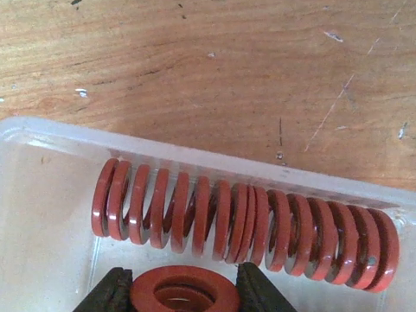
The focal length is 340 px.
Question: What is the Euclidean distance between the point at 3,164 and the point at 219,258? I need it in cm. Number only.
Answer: 7.2

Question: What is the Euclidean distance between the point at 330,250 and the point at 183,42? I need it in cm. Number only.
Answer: 9.9

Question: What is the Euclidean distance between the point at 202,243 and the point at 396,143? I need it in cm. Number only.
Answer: 9.4

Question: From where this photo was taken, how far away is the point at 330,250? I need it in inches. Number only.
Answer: 4.4

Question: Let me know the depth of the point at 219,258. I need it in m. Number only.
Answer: 0.113

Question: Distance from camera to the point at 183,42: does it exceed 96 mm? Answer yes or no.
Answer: Yes

